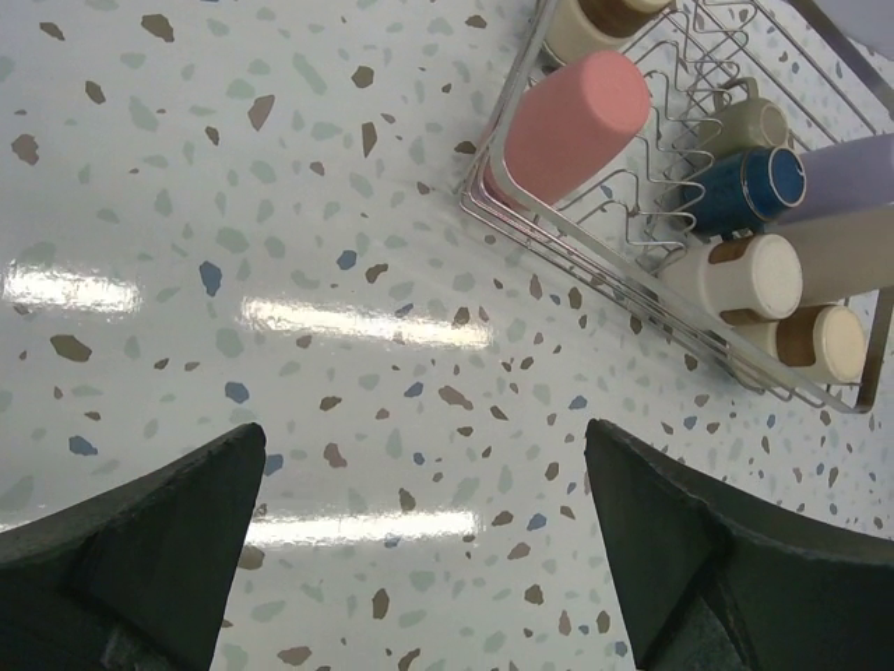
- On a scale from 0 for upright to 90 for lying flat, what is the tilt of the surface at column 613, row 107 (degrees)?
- 86°
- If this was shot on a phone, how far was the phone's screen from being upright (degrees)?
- 65°
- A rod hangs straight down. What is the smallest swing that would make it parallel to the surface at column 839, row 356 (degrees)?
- 89°
